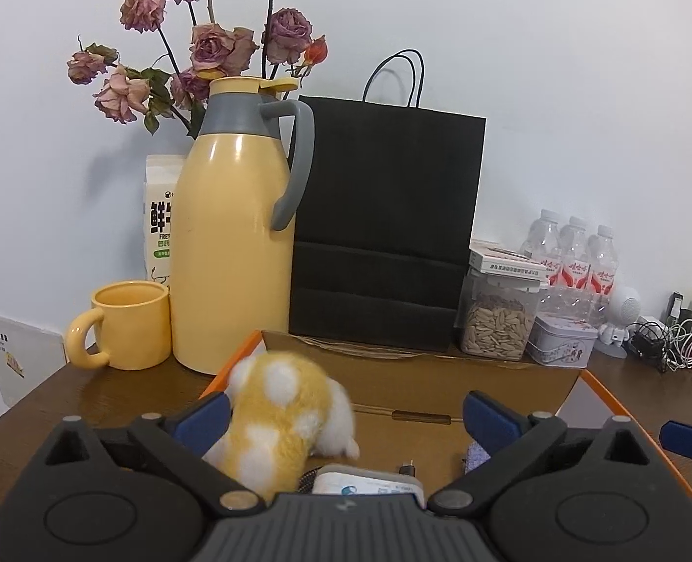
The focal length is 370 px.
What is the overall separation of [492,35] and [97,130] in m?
0.753

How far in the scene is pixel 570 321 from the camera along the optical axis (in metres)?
0.499

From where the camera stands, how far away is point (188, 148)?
56.7cm

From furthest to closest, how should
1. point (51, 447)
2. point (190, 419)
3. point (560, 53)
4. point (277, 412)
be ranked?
point (560, 53), point (277, 412), point (190, 419), point (51, 447)

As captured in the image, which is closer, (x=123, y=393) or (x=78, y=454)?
(x=78, y=454)

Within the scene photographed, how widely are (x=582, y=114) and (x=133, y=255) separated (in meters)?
0.874

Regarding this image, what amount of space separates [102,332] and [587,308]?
28.05 inches

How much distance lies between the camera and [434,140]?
1.450 feet

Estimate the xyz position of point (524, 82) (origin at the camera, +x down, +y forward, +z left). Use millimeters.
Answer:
(-347, 508, -304)

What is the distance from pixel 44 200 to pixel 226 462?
0.789 metres

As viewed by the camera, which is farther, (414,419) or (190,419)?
(414,419)

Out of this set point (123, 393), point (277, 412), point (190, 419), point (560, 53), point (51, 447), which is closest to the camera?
point (51, 447)

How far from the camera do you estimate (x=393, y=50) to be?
1.681 ft

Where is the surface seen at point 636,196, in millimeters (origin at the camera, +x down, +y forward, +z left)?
(-176, 535, -566)

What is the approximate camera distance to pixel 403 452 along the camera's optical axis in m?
0.283

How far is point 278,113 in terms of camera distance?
325 mm

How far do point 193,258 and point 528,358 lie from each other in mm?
476

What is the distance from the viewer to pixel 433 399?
1.079ft

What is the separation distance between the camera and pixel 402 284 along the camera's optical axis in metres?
0.486

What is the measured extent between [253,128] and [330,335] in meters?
0.294

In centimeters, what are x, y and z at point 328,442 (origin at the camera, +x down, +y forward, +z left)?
(10.7, 22.6, 1.2)

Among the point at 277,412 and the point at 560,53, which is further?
the point at 560,53

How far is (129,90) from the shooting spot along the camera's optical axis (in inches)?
12.99
